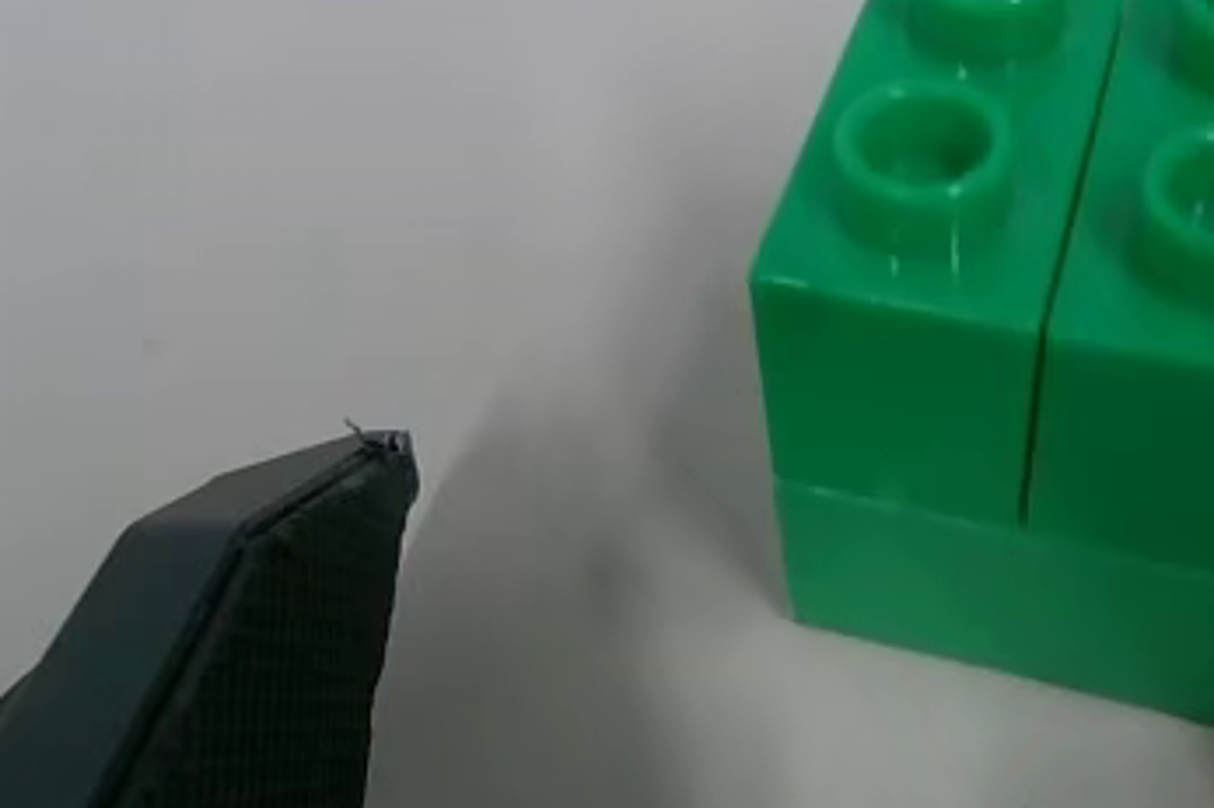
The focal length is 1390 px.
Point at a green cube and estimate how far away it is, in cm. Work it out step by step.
Pixel: (904, 274)
Edge pixels: (792, 177), (1063, 232)
Span in the image = √((1063 − 792)² + (232 − 177)²) = 277 px
Real span ≈ 1.6 cm
Distance from the camera = focal length × real span ÷ span in the image = 1390 × 1.6 ÷ 277 = 8.0 cm
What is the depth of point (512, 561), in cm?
10.9
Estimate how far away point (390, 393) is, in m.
0.121
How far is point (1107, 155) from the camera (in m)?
0.082
